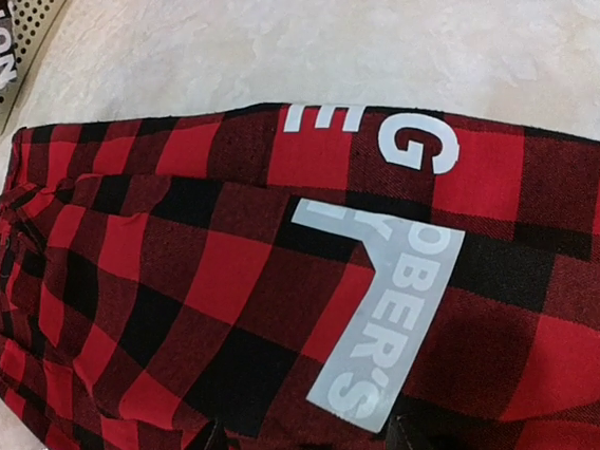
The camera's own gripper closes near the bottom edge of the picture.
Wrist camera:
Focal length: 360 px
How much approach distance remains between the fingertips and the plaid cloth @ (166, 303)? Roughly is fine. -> Along the gripper's pointing direction, the plaid cloth @ (166, 303) lies ahead of the fingertips by 8 centimeters.
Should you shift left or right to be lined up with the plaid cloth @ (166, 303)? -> To center on the plaid cloth @ (166, 303), the arm must translate left.
